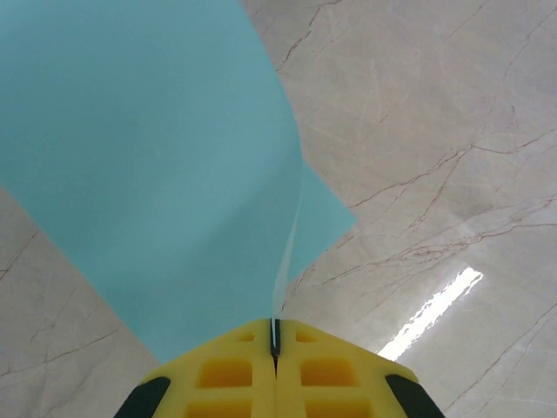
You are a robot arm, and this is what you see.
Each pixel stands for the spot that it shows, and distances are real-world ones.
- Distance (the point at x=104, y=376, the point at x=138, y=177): 80 millimetres
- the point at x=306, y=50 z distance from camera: 143 millimetres
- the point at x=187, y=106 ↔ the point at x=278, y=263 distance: 74 millimetres
